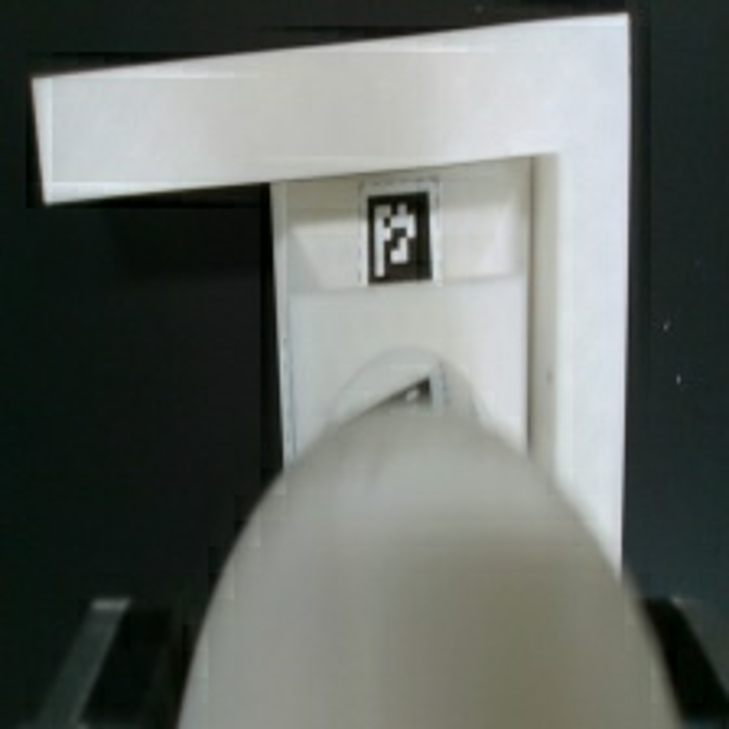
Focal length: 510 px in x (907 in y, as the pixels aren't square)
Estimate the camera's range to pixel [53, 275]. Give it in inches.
I'd say 7.5 in.
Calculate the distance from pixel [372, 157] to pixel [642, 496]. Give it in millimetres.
Estimated: 123 mm.
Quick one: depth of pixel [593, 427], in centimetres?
Looks like 15.7 cm.
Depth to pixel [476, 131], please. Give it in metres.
That's 0.148 m.
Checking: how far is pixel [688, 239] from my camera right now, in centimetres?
About 17.8 cm.
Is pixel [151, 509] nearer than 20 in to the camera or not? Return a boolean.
true
